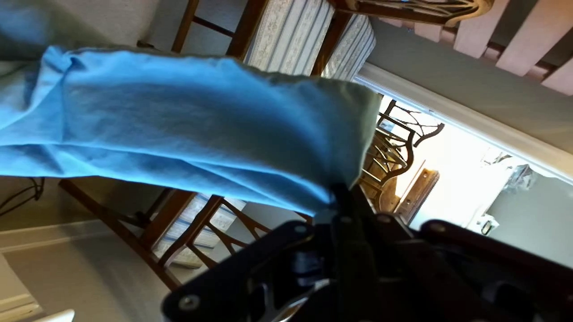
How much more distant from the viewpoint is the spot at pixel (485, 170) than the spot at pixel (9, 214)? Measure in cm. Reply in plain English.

Roughly 188.8 cm farther from the camera.

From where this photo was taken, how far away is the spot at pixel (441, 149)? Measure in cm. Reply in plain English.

Roughly 309.5 cm from the viewpoint.

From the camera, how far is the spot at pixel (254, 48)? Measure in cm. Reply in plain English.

It's 97.5 cm away.

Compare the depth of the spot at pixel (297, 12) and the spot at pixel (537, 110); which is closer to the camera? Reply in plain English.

The spot at pixel (297, 12) is in front.

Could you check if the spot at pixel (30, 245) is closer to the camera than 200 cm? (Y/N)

Y

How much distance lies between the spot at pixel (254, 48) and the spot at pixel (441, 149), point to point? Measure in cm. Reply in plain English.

Around 262.8 cm.

